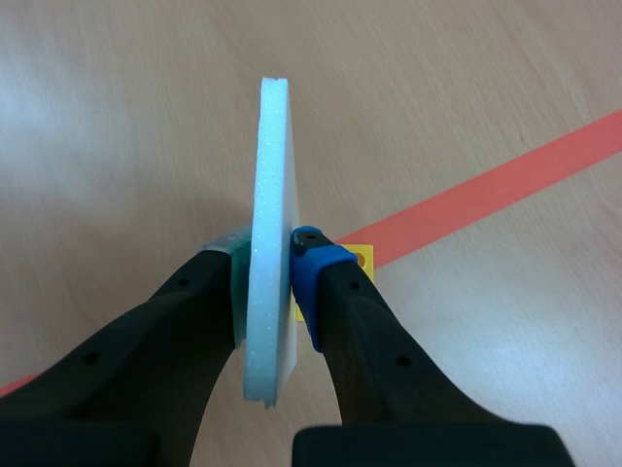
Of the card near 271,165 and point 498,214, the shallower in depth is the card near 271,165.
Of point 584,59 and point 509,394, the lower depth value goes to point 509,394.
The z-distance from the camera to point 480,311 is 17.3cm.
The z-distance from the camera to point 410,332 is 17.1cm.
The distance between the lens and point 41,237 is 17.9cm.
